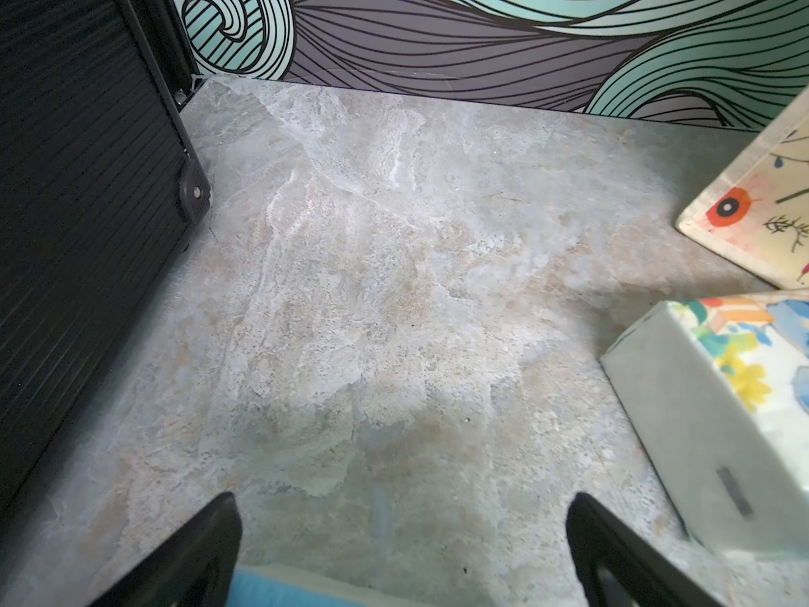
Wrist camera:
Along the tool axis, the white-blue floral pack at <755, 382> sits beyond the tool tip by 4.1 centimetres.
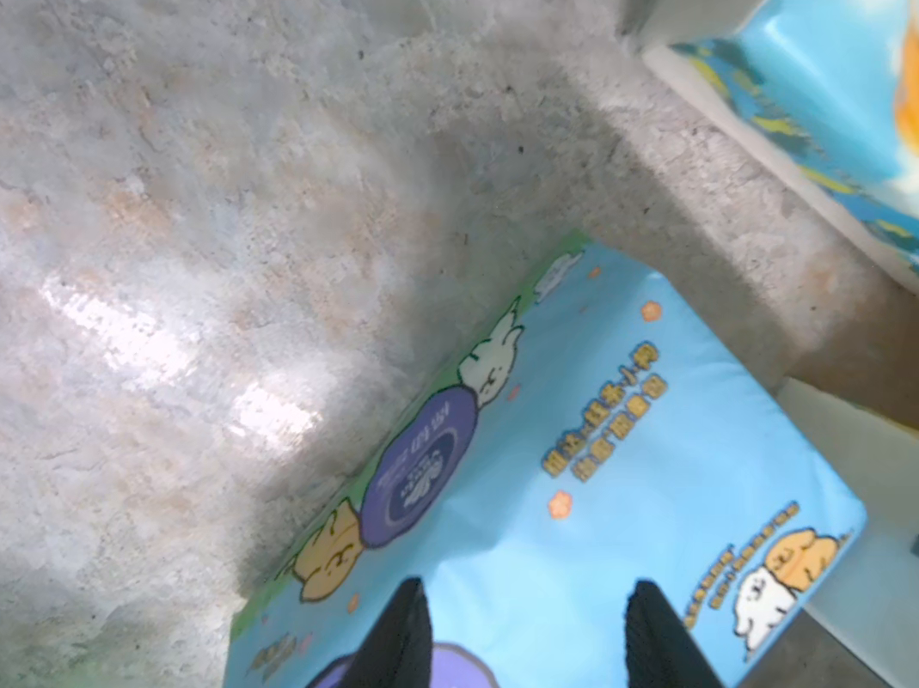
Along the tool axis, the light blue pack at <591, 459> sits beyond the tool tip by 2.7 centimetres.
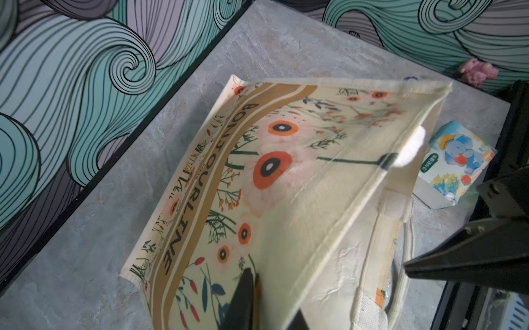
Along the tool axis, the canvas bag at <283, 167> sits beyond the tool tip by 5.8 centimetres.
